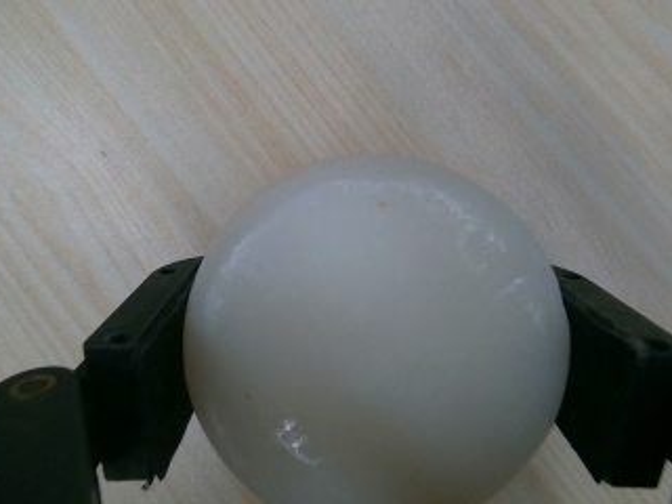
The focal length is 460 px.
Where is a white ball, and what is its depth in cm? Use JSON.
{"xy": [376, 328], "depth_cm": 7.0}
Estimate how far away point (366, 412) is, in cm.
7.1
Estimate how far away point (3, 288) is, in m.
0.124
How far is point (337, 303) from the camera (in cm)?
7.0
